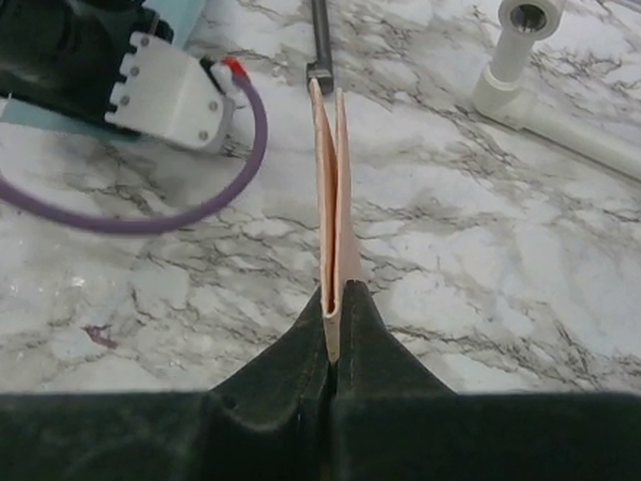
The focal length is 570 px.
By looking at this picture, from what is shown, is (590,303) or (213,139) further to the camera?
(590,303)

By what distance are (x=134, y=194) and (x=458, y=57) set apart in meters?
0.301

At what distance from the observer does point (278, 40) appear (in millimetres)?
506

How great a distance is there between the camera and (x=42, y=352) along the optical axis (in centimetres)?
40.1

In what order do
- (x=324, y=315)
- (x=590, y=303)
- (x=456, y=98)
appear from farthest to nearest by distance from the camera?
(x=456, y=98)
(x=590, y=303)
(x=324, y=315)

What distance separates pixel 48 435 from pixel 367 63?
0.497 m

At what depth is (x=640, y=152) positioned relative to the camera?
0.437 meters

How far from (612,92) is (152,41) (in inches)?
15.48

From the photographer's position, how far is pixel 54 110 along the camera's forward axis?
1.296 feet

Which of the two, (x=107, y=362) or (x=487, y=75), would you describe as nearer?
(x=107, y=362)

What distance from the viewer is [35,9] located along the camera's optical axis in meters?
0.291

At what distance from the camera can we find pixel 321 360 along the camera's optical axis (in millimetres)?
93

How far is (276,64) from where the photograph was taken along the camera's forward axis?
0.496 meters

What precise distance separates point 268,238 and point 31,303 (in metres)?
0.169

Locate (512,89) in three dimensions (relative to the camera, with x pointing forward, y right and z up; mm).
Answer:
(434, 150, 119)

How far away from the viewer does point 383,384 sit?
8.2cm

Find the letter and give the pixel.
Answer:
(332,180)

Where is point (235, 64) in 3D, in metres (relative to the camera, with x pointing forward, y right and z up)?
(0.386, -0.057, 0.118)
